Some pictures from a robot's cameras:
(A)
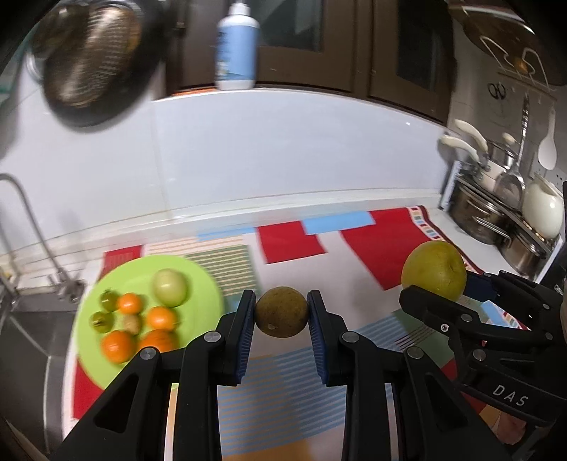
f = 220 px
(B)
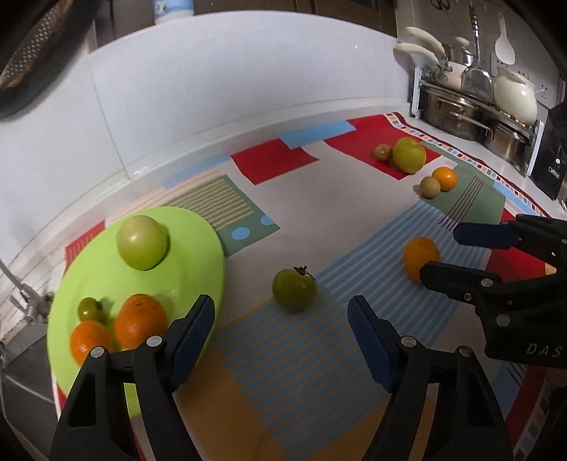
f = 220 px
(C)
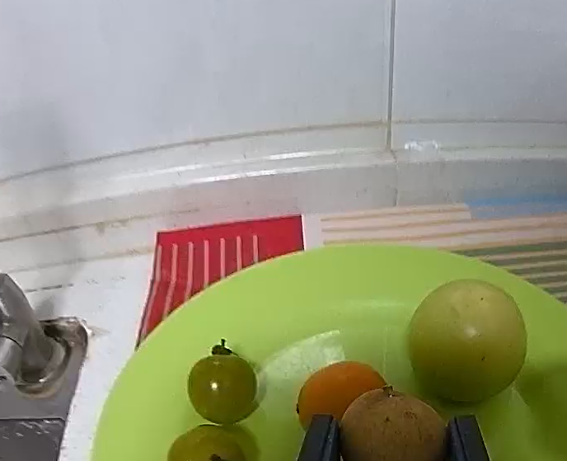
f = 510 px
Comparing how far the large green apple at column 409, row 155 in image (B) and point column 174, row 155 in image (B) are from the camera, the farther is point column 174, row 155 in image (B).
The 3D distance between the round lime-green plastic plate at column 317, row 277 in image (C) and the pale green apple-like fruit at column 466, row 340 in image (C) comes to 92 mm.
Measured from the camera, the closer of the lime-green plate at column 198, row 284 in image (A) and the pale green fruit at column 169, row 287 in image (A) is the pale green fruit.
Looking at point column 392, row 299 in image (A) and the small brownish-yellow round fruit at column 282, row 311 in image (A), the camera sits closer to the small brownish-yellow round fruit at column 282, row 311 in image (A).
